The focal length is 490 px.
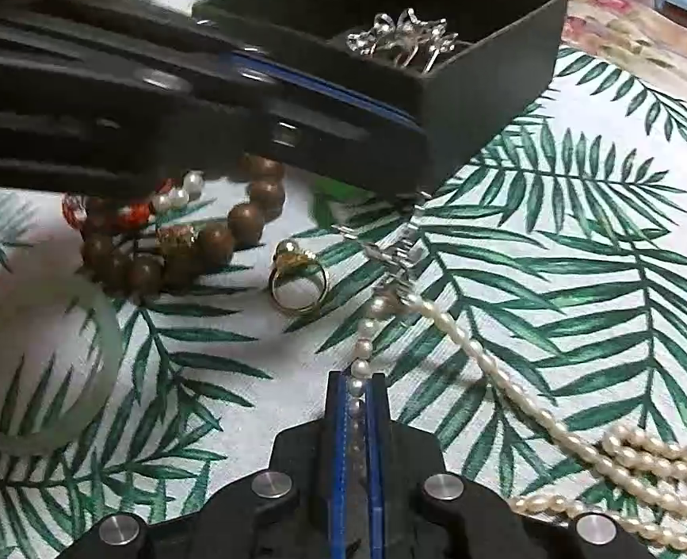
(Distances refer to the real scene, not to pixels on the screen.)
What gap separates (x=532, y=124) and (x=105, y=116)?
0.203 m

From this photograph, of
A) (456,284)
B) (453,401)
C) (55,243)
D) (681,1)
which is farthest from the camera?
(681,1)

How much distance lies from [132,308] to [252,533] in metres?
0.117

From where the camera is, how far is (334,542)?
0.235 feet

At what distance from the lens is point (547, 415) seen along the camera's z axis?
128mm

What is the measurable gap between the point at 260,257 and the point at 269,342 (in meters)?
0.036

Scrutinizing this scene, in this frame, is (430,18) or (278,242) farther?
(430,18)

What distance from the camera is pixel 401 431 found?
0.326 feet

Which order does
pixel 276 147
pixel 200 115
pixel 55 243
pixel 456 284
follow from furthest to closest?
pixel 55 243 > pixel 456 284 > pixel 276 147 > pixel 200 115

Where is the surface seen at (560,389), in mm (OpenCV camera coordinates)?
(65, 34, 135)

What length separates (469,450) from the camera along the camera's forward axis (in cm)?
12.7

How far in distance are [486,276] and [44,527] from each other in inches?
6.60

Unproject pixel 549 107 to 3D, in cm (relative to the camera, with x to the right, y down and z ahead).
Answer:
(10.4, -8.7, 22.1)

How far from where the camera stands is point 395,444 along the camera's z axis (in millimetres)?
95

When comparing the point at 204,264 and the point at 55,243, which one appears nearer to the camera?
the point at 204,264

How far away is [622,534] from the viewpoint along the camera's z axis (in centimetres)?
6.2

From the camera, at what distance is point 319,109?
101mm

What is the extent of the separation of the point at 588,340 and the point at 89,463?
163mm

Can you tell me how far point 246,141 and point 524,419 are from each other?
0.106 metres

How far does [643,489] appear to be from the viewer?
0.366 feet

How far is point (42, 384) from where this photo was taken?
5.76 inches

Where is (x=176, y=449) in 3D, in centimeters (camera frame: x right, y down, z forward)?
(-4.9, 5.0, 13.2)
